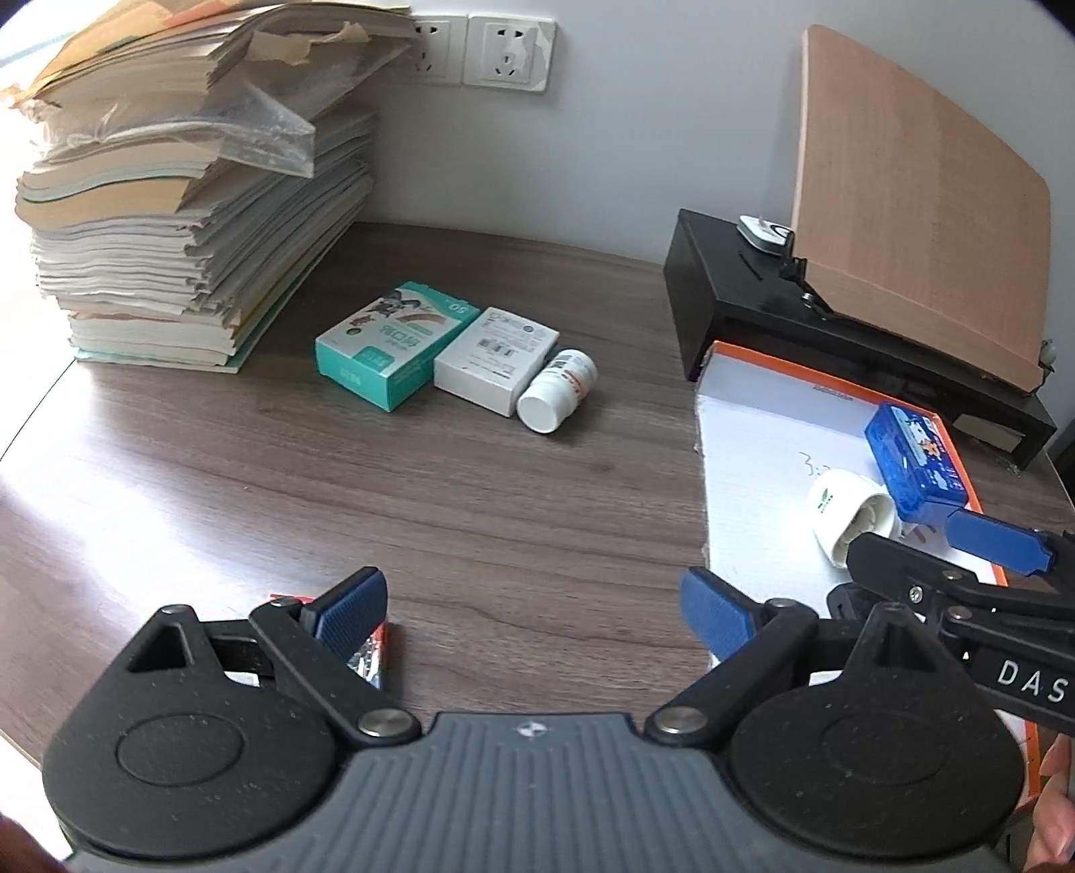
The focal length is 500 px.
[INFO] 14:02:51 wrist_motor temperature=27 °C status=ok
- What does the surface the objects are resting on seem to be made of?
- It seems to be made of wood or a wood-look laminate.
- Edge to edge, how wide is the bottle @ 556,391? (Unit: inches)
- About 1.3 inches.
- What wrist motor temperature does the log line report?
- 27 °C
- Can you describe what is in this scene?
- A desk against a pale wall holds a tall stack of papers or books, a teal box, a white box and a small white bottle. On the right there is a shallow white box with an orange rim holding a few items, with a black stand and a brown board behind it. Black gripper parts with blue pads are in the foreground.
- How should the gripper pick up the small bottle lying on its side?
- Grip gently across its sides so it doesn't roll.
